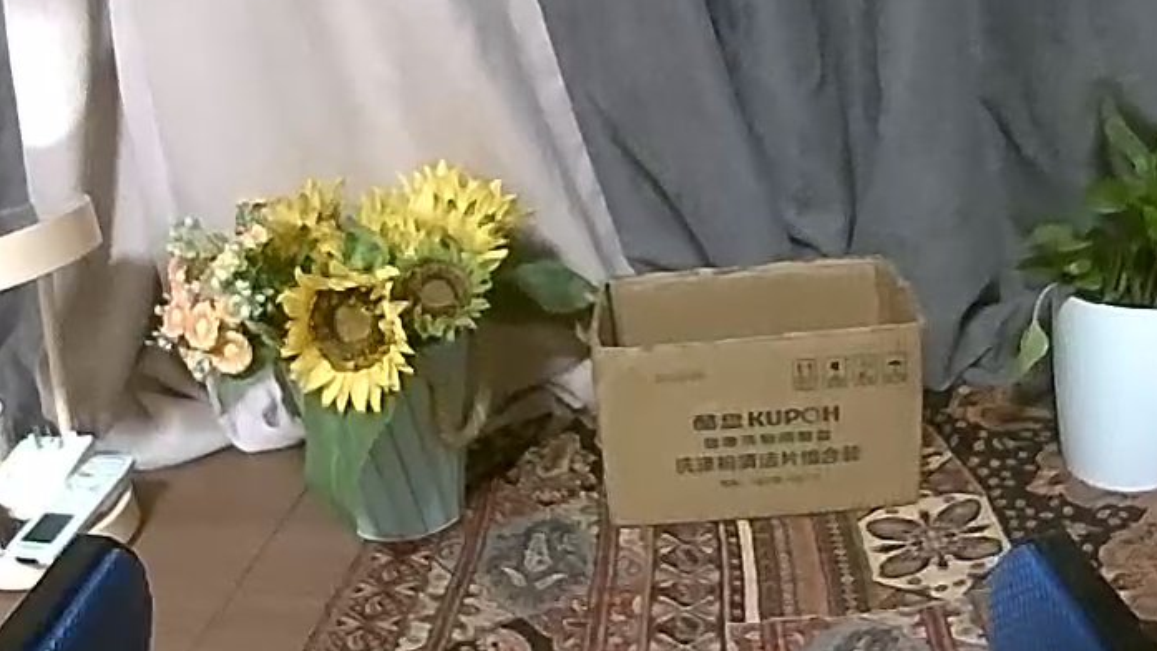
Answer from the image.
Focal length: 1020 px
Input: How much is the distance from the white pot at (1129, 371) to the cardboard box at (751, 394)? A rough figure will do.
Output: 27 cm
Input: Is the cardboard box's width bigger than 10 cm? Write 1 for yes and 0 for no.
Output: 1
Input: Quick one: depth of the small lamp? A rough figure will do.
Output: 66 cm
